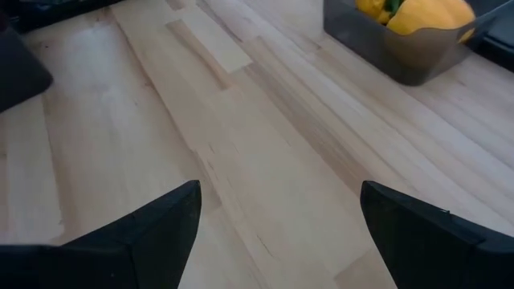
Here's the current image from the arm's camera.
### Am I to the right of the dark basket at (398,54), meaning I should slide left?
no

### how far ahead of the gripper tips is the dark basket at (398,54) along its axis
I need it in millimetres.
about 228 millimetres

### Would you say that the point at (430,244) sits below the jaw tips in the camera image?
yes

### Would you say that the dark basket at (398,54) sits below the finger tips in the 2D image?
no

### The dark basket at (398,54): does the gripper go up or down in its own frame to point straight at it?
up

